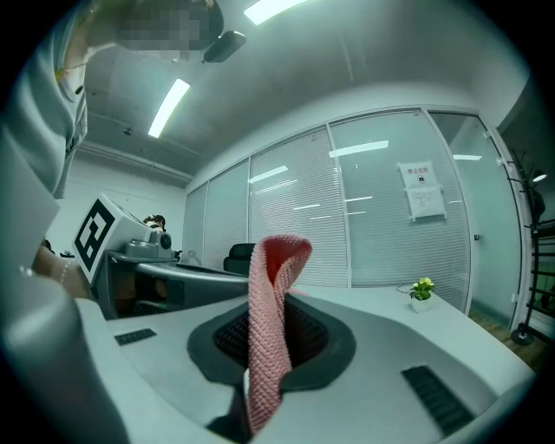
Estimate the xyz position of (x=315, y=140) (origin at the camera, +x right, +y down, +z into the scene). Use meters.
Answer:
(0.398, -0.910, 1.203)

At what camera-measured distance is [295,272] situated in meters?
0.096

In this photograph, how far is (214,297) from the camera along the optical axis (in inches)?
3.44

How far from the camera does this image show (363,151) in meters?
0.949

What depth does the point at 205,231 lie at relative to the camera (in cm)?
202.5

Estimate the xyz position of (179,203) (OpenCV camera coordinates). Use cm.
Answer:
(-226.0, -53.7, 260.9)

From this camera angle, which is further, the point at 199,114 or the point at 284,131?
the point at 199,114

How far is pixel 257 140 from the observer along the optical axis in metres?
1.626

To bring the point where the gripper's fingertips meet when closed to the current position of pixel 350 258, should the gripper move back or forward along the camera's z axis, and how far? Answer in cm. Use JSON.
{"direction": "forward", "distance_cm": 82.4}

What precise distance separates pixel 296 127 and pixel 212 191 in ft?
5.283

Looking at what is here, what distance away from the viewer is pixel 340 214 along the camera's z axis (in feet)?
3.344

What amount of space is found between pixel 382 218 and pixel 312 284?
0.787m

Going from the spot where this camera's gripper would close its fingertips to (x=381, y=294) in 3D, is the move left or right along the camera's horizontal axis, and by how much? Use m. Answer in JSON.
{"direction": "right", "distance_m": 0.668}

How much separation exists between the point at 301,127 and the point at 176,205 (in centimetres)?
295.1

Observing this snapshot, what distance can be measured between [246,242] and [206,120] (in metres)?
2.315

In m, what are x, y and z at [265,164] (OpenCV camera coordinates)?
(-0.141, -0.758, 1.504)

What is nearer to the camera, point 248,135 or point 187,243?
point 248,135

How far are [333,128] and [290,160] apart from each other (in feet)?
1.894

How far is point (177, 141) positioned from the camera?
79.58 inches

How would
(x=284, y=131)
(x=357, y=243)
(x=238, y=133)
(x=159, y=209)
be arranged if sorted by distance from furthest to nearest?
(x=159, y=209) → (x=238, y=133) → (x=284, y=131) → (x=357, y=243)

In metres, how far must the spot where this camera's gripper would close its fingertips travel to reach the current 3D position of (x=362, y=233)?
1.048

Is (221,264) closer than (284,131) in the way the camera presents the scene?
No

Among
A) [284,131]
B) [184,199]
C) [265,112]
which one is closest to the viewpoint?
[284,131]

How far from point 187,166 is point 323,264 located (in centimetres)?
343.0

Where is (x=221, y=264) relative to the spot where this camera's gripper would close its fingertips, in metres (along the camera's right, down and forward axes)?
(-0.778, 0.490, 1.619)

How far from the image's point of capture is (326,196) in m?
1.096

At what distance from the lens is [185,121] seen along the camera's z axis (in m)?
1.678
